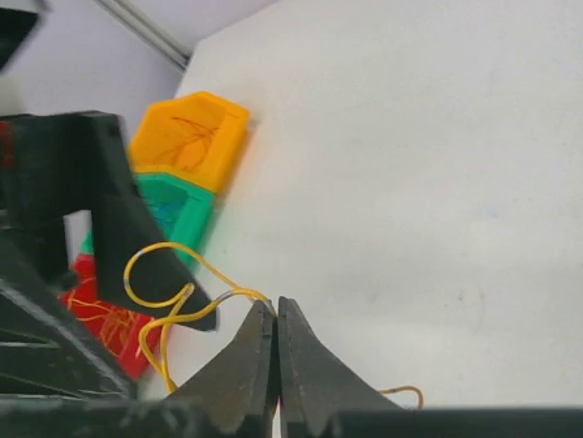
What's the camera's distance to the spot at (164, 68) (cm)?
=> Roughly 99.8 centimeters
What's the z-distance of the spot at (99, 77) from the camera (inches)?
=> Roughly 35.5 inches
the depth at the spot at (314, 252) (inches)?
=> Roughly 20.0 inches
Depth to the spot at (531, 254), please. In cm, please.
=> Roughly 36.2 centimeters
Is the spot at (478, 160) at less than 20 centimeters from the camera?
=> No
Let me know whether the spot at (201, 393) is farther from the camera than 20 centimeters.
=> No
